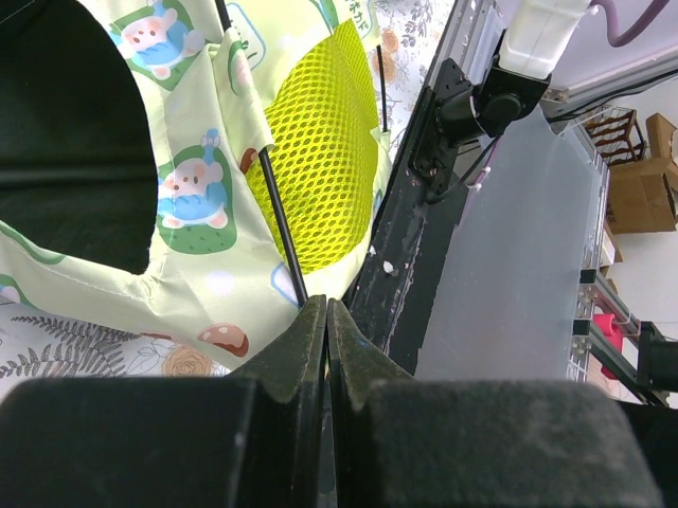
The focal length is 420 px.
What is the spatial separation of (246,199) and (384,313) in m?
0.33

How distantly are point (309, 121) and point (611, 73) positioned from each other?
76.5 centimetres

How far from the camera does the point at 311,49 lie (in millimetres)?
193

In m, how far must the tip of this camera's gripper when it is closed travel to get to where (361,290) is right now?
0.30

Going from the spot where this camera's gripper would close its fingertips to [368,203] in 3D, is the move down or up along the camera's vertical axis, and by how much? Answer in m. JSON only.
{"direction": "up", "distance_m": 0.044}

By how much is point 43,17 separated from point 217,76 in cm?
21.3

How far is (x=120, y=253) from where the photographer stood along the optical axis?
0.995 ft

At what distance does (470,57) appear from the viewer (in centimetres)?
62.6

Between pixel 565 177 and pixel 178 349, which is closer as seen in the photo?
pixel 178 349

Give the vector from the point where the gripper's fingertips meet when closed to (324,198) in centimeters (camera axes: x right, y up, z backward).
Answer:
(-0.1, 4.3, -2.9)

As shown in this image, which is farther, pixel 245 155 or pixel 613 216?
pixel 613 216

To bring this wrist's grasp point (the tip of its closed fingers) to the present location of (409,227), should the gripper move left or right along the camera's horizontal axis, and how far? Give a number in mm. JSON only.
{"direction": "right", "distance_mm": 97}

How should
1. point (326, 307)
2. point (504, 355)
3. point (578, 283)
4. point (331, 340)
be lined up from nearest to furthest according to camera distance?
point (331, 340)
point (326, 307)
point (504, 355)
point (578, 283)

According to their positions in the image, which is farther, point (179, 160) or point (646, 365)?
point (646, 365)

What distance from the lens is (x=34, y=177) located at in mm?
275

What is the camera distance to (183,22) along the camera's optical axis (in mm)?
183

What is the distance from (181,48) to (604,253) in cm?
215.6

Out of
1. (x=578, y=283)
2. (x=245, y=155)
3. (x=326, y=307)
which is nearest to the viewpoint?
(x=326, y=307)

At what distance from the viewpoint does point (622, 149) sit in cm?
217.9

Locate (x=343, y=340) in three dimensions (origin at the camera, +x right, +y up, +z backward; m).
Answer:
(0.003, -0.020, -0.099)

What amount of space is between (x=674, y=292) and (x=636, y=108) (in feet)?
3.61

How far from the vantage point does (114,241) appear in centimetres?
30.1

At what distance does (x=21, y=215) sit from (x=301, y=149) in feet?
0.69

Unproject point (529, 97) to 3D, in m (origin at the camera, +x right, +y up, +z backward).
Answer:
(0.214, 0.172, -0.443)

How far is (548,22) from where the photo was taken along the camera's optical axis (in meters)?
0.38

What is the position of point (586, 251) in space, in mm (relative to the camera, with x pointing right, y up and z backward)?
(514, 13, -827)

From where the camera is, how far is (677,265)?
1.92m
